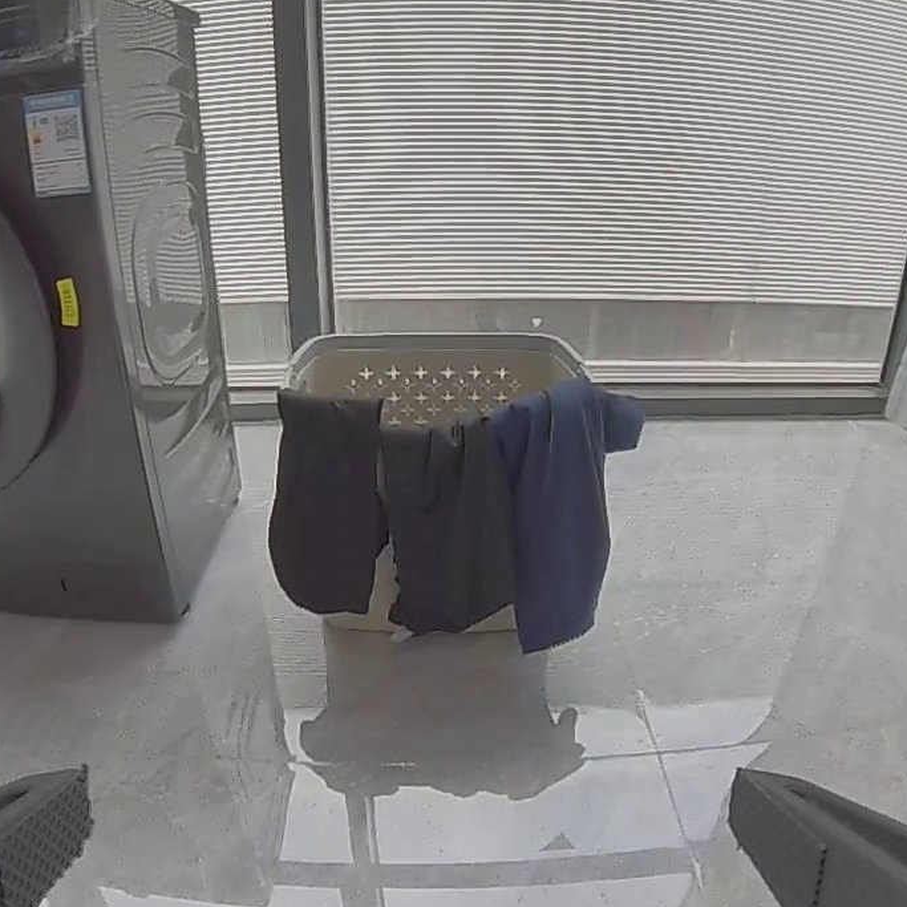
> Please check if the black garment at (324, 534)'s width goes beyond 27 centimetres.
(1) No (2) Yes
1
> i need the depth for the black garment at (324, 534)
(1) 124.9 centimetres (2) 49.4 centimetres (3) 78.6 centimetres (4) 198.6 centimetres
3
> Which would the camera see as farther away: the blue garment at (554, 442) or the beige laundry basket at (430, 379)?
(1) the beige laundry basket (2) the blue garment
1
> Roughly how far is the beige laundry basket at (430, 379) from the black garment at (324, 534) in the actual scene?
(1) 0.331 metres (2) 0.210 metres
1
